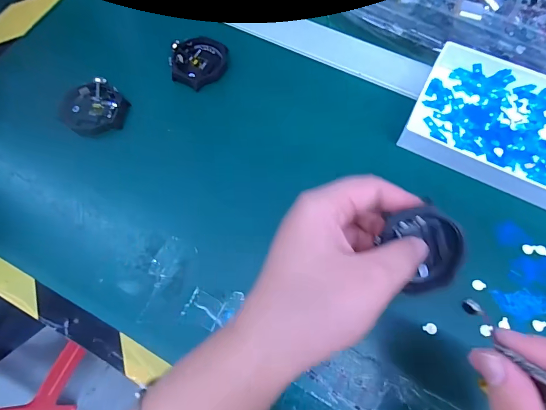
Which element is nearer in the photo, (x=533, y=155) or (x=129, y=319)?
(x=129, y=319)

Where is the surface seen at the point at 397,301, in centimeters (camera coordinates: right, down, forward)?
(8.9, 6.9, 24.5)

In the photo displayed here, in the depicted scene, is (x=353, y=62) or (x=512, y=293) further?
(x=353, y=62)

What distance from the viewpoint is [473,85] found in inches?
12.07

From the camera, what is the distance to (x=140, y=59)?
406 mm

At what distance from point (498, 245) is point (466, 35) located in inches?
7.31

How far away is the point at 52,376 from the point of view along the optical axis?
77.1cm

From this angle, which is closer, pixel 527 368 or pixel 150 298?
pixel 527 368

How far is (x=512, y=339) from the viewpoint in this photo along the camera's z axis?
0.478ft

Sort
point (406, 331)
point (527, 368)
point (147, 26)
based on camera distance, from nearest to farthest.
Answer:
point (527, 368), point (406, 331), point (147, 26)

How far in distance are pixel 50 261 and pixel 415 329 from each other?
0.28m

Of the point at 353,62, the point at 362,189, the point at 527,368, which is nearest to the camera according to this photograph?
the point at 527,368

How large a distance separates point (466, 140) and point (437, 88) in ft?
0.18

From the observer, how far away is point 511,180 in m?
0.26

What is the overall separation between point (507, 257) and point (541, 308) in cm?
4.0

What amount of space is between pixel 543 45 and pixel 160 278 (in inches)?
14.21

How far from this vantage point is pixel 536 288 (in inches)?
9.77

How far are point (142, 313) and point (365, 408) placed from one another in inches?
6.38

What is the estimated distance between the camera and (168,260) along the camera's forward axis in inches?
9.99

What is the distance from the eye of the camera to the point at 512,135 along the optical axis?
0.28 meters

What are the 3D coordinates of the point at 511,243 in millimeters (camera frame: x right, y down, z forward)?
(181, 29, 260)

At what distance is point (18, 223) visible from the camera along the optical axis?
31.8 centimetres

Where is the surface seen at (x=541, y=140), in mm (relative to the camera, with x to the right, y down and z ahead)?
(222, -53, 283)
